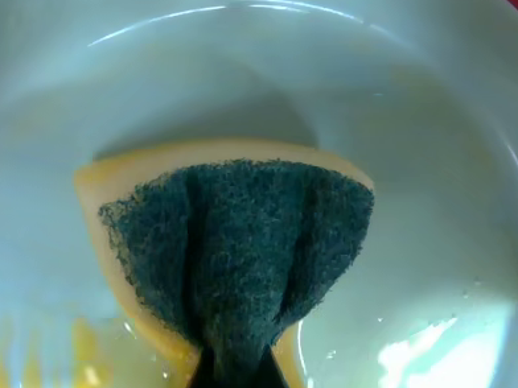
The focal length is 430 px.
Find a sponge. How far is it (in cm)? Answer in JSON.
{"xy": [233, 230], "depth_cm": 9.8}
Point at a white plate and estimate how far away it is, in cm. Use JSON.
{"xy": [394, 71], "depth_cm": 10.5}
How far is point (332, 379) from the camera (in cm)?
11.6
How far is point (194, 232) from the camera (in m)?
0.098
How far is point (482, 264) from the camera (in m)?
0.122
